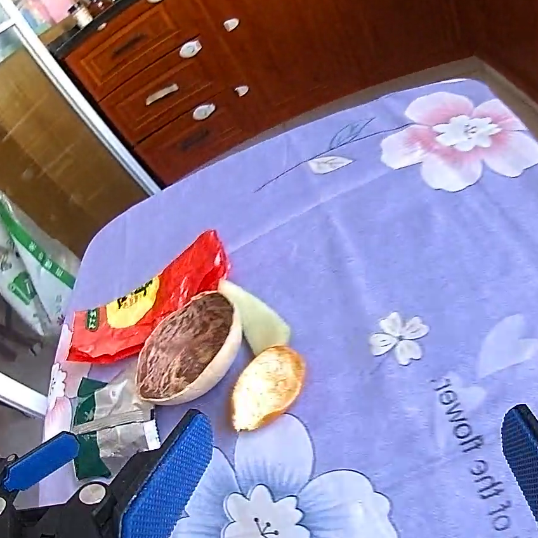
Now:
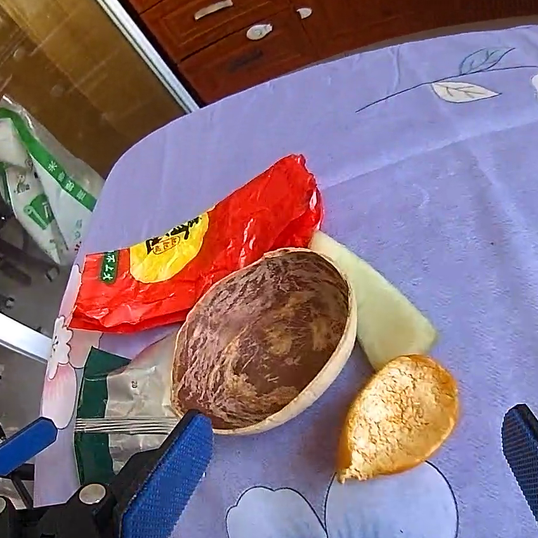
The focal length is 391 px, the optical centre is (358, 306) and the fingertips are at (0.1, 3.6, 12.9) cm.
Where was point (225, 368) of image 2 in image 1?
[171, 374]
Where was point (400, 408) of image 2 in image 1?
[274, 382]
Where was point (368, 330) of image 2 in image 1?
[253, 337]
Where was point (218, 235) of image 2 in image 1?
[165, 291]
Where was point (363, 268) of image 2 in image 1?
[251, 299]
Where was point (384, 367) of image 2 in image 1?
[258, 356]
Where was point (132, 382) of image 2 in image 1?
[112, 392]
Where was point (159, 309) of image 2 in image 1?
[128, 343]
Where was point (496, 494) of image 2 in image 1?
[338, 431]
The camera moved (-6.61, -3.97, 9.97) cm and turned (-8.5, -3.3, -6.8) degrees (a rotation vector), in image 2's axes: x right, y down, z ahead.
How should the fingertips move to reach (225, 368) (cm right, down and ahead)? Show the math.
Match in image 1: (171, 374)
Lens distortion: significant, but it mostly cancels in the depth
With the camera's turn undone = (171, 374) rotated by (8.5, 3.3, 6.8) degrees = (197, 294)
Parallax in y = 294 − 368 = -74 px
Pixels from centre = 294 − 306 = -12 px
Depth = (focal length × move down − pixels from centre × move ahead) ÷ parallax = (391 × (-3.97) − (-12) × 9.97) ÷ (-74) = (-1552.27 − (-119.64)) ÷ (-74) = -1432.63 ÷ (-74) = 19.4 cm
Right of the camera ≈ -6.9 cm
Down from the camera ≈ 3.2 cm
Offset = (right, down, depth) − fingertips = (-6.9, 3.2, 19.4) − (0.1, 3.6, 12.9) = (-7.0, -0.4, 6.5) cm
Between the fingers? no
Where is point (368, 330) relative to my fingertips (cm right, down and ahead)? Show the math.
Match in image 1: (253, 337)
Lens distortion: small
With the camera's turn undone = (253, 337) rotated by (8.5, 3.3, 6.8) degrees = (277, 268)
Parallax in x = 277 − 368 = -91 px
Pixels from centre = 277 − 358 = -81 px
Depth = (focal length × move right − pixels from centre × move ahead) ÷ parallax = (391 × (-6.61) − (-81) × 9.97) ÷ (-91) = (-2584.51 − (-807.57)) ÷ (-91) = -1776.94 ÷ (-91) = 19.5 cm
Right of the camera = (x − centre x) × depth ÷ focal length = (368 − 358) × 19.5 ÷ 391 = 0.5 cm
Down from the camera = (y − centre y) × depth ÷ focal length = (330 − 306) × 19.5 ÷ 391 = 1.2 cm
Offset = (right, down, depth) − fingertips = (0.5, 1.2, 19.5) − (0.1, 3.6, 12.9) = (0.4, -2.4, 6.6) cm
Between the fingers? no
